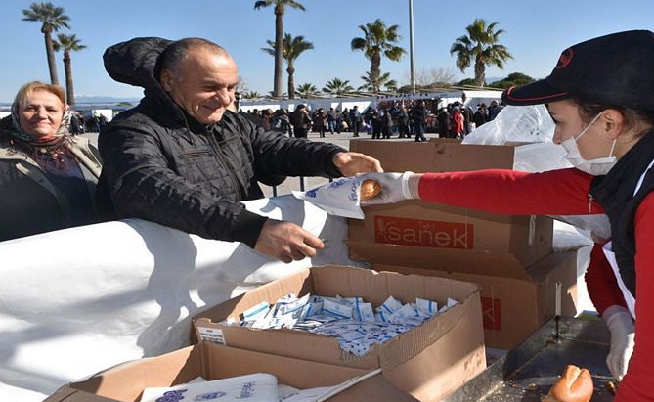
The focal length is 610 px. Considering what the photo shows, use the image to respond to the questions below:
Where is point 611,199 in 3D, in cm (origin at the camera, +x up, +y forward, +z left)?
(0, 147, -68)

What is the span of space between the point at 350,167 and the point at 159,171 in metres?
0.94

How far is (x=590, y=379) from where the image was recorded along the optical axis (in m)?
2.05

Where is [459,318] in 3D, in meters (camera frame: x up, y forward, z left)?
(-0.38, 1.97, -0.43)

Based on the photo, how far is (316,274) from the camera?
2.52m

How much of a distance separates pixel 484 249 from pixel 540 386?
579 millimetres

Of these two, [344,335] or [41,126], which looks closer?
[344,335]

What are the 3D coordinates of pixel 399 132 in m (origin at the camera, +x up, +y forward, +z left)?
(2.81, 25.27, -2.97)

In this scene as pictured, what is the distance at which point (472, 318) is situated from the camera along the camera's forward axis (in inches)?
80.6

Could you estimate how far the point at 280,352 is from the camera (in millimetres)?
1799

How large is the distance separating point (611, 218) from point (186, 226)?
4.03 ft

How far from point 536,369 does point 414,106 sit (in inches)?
833

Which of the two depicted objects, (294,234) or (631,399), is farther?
(294,234)

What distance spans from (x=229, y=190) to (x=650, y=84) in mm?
1617

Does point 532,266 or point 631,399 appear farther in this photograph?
point 532,266

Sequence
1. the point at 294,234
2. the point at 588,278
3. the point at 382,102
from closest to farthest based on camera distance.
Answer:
1. the point at 294,234
2. the point at 588,278
3. the point at 382,102

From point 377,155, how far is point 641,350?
1.67 meters

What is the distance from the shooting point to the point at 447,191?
7.32ft

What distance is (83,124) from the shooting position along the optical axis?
31.8 metres

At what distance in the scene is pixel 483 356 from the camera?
2.15m

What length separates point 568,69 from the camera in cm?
140

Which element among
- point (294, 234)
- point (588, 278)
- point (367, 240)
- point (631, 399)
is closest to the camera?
point (631, 399)

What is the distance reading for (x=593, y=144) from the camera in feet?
4.82
